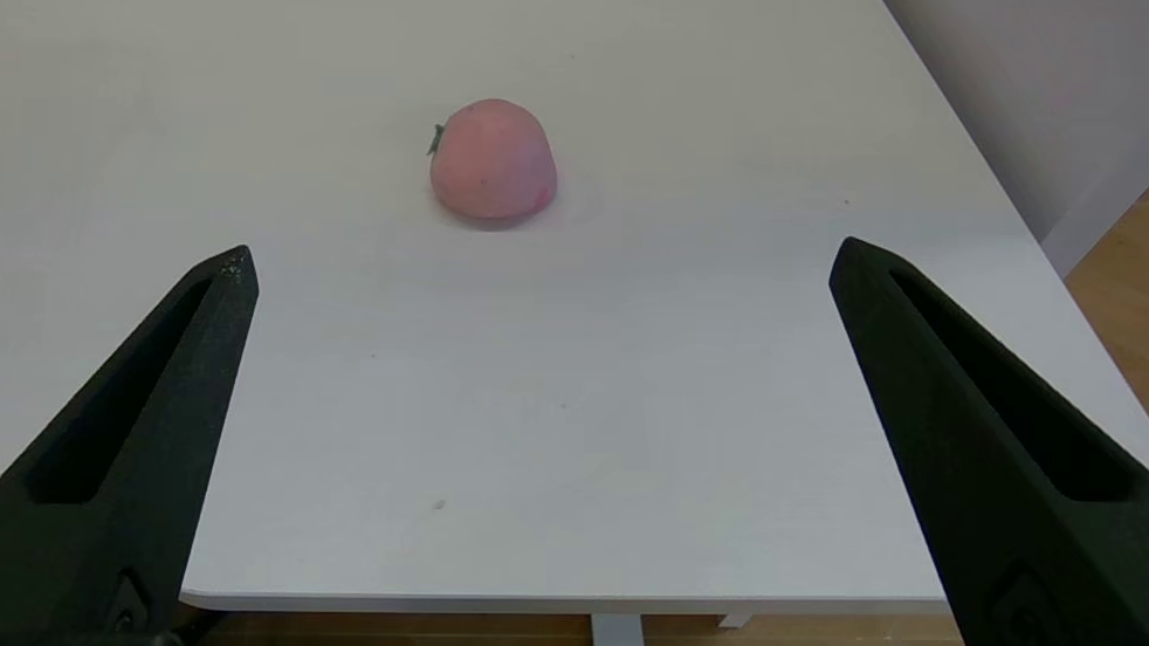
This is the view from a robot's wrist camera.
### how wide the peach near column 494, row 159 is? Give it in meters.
0.067 meters

